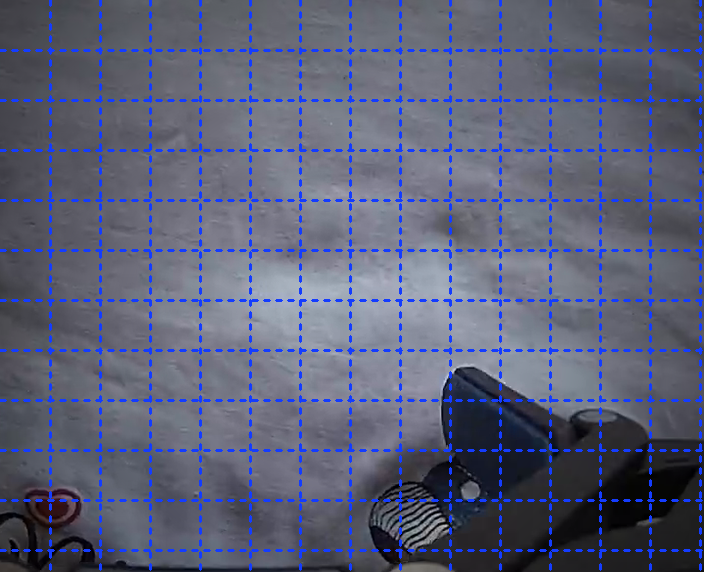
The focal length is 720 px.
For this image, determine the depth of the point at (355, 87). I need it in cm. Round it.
20 centimeters
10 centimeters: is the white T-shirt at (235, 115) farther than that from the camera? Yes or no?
yes
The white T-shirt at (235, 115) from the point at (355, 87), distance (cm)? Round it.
4 centimeters
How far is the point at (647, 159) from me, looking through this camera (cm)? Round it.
20 centimeters
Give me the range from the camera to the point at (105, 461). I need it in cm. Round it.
17 centimeters
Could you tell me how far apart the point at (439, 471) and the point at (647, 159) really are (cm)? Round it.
11 centimeters
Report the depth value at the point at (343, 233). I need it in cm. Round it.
19 centimeters
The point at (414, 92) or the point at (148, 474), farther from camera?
the point at (414, 92)
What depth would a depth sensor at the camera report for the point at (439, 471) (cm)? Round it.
17 centimeters
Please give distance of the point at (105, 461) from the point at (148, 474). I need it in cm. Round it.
1 centimeter
